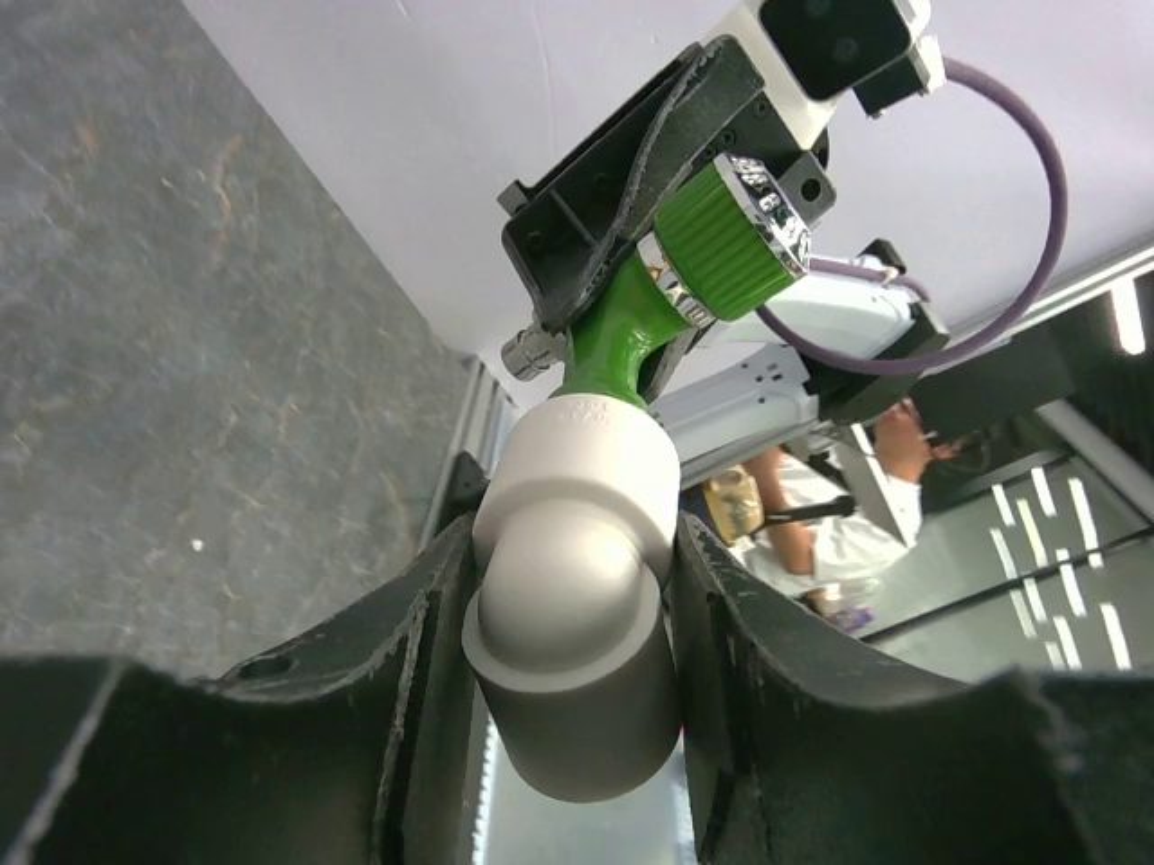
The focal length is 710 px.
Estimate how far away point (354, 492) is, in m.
0.547
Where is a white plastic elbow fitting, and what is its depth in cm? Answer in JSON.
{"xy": [567, 644], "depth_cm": 10.6}
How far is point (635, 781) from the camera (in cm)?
11.9
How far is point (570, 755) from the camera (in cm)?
11.3
